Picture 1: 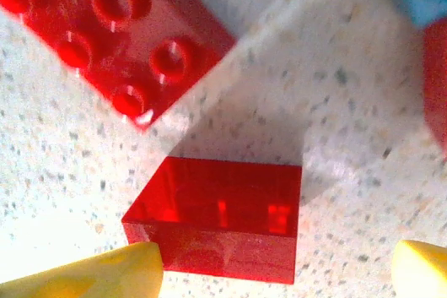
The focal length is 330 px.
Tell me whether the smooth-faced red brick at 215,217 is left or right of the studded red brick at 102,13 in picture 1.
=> right
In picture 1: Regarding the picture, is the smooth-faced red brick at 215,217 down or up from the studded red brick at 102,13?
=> down
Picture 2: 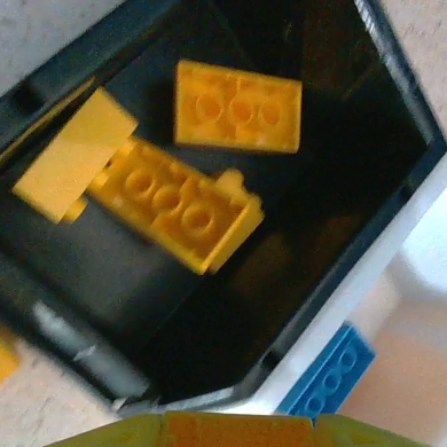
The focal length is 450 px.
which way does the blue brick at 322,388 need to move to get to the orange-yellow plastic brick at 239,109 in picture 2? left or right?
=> left
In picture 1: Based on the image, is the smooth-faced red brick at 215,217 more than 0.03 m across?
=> yes
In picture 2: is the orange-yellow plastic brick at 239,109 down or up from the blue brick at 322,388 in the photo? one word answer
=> up
